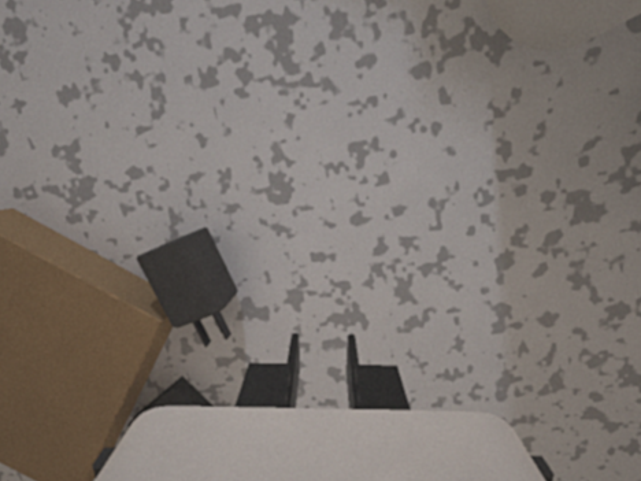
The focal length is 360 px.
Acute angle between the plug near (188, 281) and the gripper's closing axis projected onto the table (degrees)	67°
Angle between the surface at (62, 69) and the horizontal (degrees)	0°
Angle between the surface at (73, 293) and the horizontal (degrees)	0°
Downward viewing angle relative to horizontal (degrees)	77°
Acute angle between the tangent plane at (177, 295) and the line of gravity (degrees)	90°
